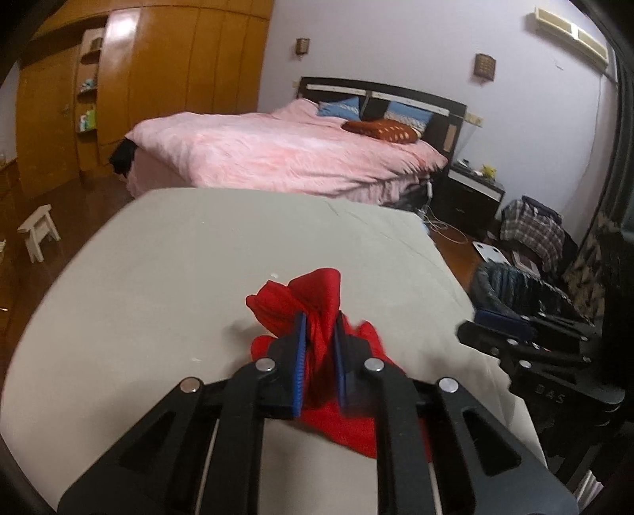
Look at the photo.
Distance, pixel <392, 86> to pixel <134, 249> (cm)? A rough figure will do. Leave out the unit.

252

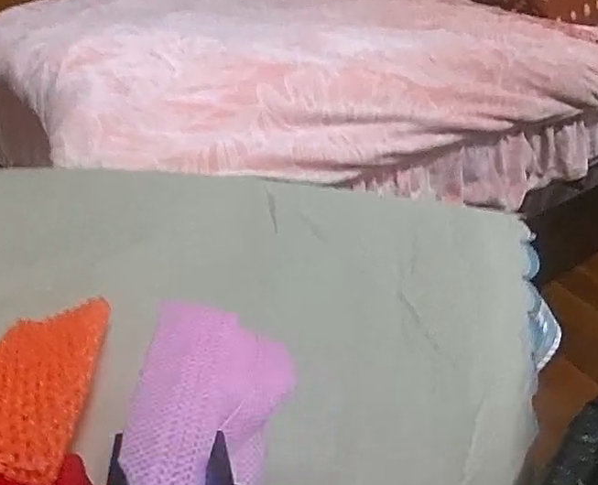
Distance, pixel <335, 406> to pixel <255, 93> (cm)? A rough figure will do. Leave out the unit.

53

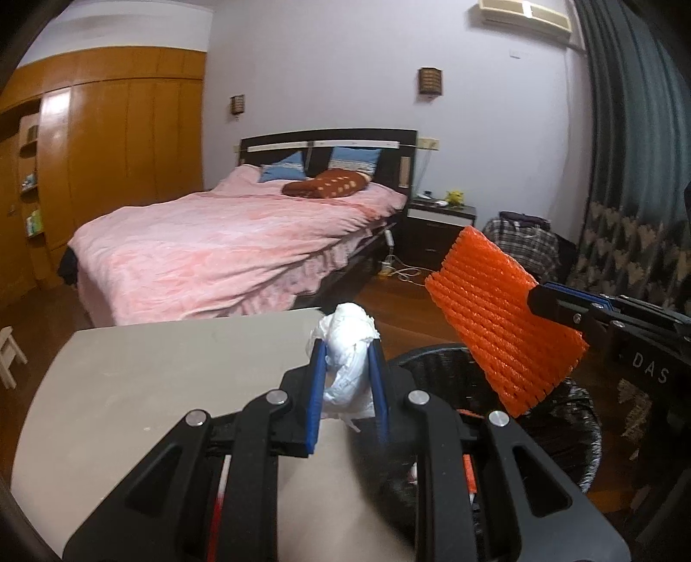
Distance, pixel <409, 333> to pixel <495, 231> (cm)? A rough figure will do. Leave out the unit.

107

